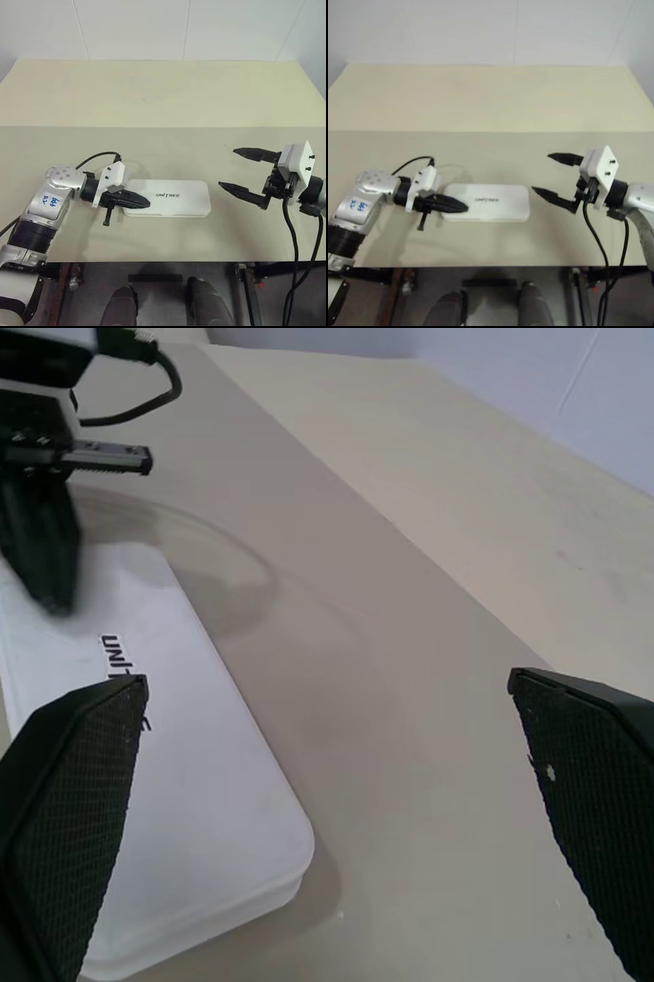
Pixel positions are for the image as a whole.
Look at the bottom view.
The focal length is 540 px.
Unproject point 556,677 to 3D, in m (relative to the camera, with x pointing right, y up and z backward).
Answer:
(0.038, -0.004, -0.093)

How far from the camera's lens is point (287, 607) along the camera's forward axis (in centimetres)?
34.2

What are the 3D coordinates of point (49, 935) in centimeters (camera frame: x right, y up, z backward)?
(-3.2, -3.3, -6.0)

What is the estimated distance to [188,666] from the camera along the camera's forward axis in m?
0.26

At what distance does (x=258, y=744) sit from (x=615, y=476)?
73.1 cm

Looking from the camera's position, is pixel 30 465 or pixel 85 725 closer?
pixel 85 725

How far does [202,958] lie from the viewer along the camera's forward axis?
18.6 cm

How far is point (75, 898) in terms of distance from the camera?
0.217 ft

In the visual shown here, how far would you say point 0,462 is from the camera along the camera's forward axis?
0.786ft

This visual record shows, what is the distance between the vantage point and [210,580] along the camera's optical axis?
339mm

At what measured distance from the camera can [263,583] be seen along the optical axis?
35.6 centimetres

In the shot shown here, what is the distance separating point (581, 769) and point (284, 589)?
0.29 m

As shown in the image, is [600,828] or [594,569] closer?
[600,828]

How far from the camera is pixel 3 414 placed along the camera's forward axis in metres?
0.23

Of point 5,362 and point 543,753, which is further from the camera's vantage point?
point 5,362

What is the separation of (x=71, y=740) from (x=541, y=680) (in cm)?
7.5

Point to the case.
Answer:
(171,793)
